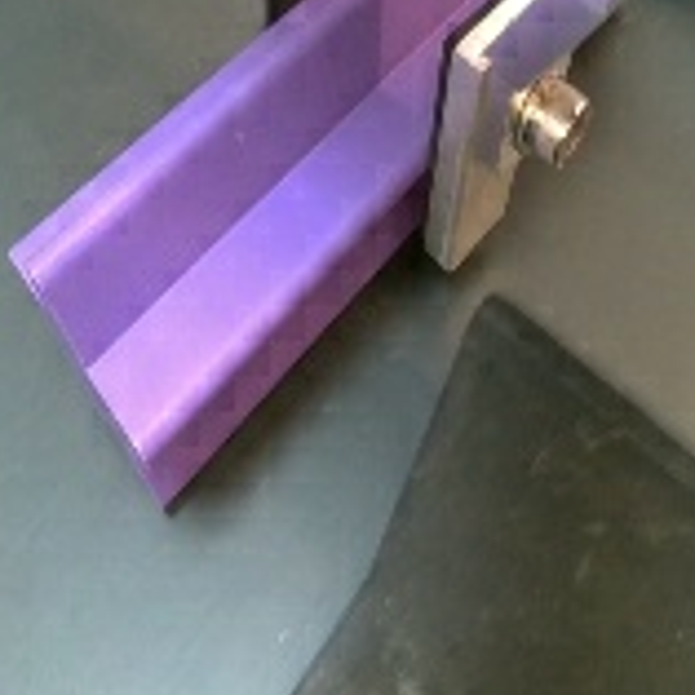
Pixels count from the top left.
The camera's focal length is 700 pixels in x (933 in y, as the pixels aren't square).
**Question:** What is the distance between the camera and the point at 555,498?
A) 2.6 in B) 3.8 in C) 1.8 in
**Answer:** B

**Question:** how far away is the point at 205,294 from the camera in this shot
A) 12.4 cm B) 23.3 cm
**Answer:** A

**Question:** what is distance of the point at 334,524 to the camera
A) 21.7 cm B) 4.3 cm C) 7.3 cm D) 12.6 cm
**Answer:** D

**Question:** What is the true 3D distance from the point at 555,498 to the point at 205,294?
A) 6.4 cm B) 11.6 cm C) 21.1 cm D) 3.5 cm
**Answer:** A

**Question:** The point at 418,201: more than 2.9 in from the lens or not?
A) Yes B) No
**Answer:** A

